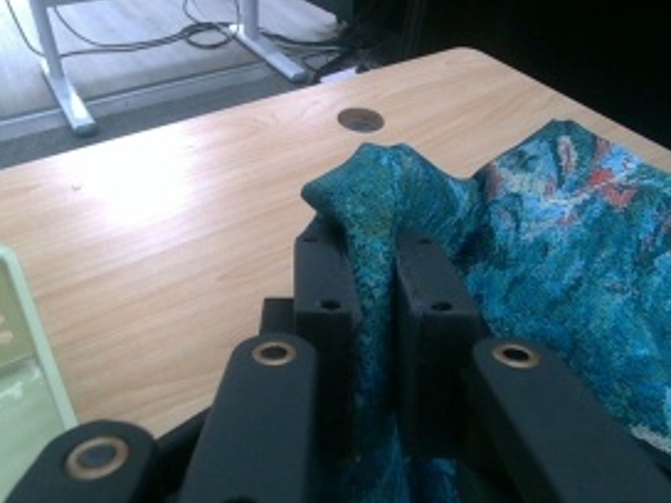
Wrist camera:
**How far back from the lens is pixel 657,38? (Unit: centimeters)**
about 115.6 centimeters

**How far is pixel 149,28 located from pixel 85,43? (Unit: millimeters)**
about 269 millimeters

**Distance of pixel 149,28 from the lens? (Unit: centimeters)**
about 213.0 centimeters

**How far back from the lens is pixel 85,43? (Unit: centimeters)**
about 198.9 centimeters

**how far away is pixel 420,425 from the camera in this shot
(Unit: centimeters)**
about 8.1 centimeters

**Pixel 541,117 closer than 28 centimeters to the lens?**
no

